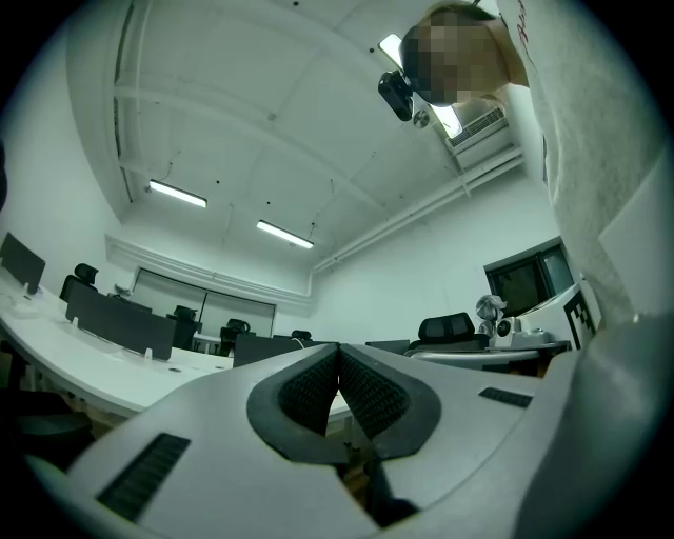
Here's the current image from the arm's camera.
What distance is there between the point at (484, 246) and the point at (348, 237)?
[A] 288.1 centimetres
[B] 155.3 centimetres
A
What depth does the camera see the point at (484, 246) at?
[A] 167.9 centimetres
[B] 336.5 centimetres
A
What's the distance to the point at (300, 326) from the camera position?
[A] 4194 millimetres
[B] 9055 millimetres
A
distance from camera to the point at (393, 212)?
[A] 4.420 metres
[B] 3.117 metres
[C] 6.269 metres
B
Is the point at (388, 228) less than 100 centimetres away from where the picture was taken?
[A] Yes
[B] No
B
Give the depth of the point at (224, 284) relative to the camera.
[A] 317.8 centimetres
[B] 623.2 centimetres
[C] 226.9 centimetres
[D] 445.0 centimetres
A
